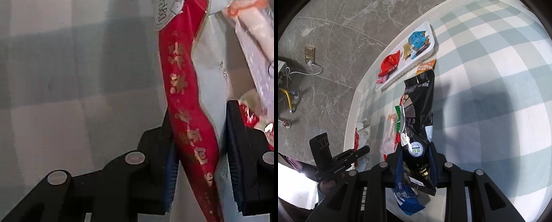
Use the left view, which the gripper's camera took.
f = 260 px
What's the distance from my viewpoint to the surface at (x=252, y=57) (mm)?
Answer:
around 148 mm
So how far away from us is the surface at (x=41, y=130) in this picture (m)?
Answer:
around 0.165 m
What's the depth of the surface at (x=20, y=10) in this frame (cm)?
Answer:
around 17.9 cm
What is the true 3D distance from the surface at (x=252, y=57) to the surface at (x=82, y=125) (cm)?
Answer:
around 11.7 cm
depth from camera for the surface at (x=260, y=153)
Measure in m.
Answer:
around 0.075 m
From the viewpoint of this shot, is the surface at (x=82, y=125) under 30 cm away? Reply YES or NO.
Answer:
YES
